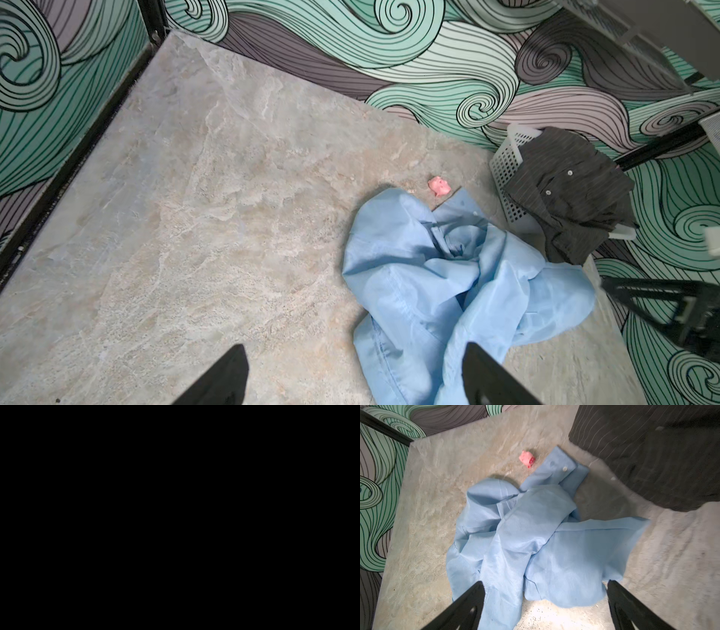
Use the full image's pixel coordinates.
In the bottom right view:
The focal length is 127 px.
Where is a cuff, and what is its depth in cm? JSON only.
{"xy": [562, 469], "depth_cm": 31.4}
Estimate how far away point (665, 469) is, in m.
0.162
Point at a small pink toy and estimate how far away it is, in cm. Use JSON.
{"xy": [527, 459], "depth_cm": 32.0}
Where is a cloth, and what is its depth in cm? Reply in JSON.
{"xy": [535, 541], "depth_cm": 18.0}
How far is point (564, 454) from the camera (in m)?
0.317
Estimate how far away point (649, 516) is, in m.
0.245
